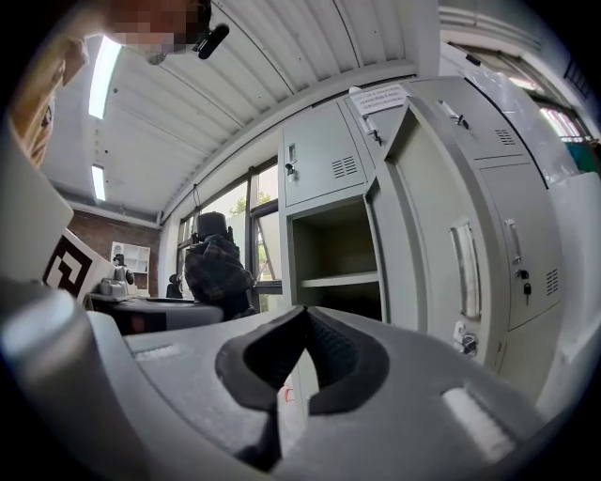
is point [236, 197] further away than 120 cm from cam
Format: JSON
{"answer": true}
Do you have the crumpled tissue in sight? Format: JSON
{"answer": false}
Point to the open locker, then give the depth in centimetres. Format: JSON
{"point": [338, 280], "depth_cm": 39.6}
